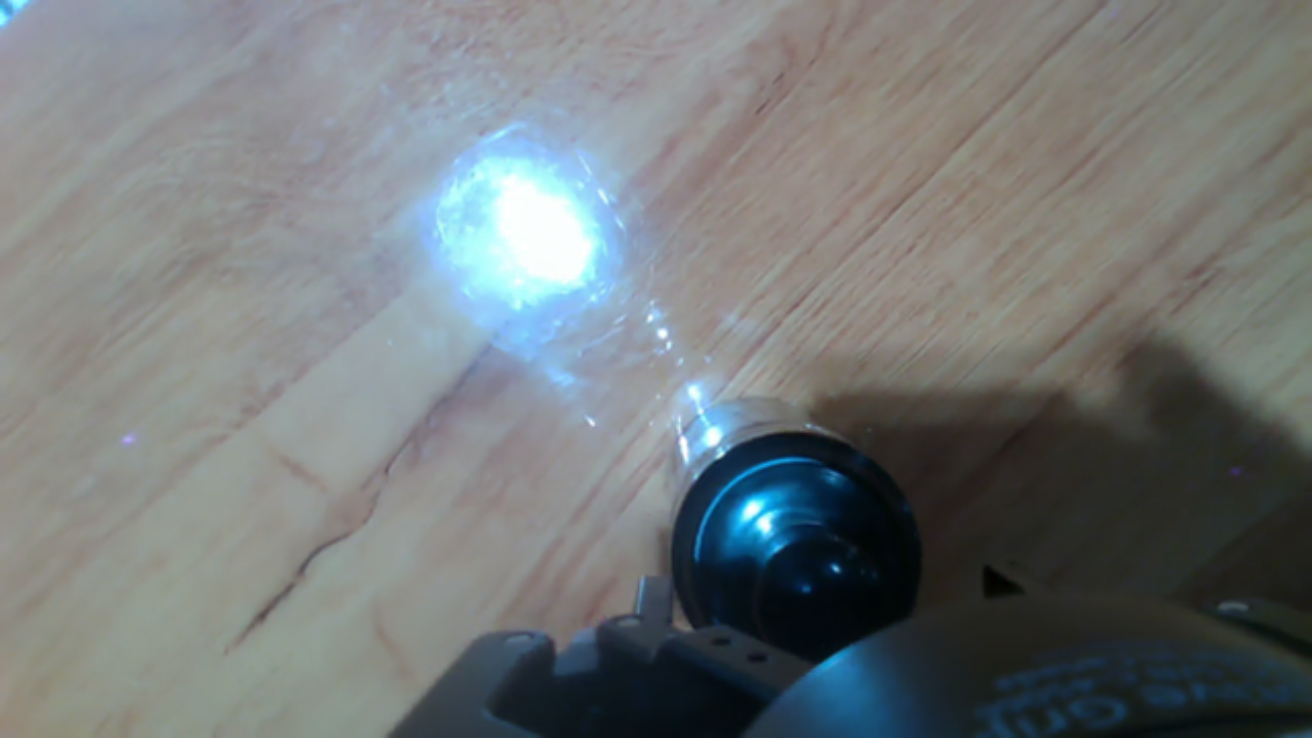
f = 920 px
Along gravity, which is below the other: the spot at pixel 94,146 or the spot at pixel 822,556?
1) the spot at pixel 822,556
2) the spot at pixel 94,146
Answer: 2
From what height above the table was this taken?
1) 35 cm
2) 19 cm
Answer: 1
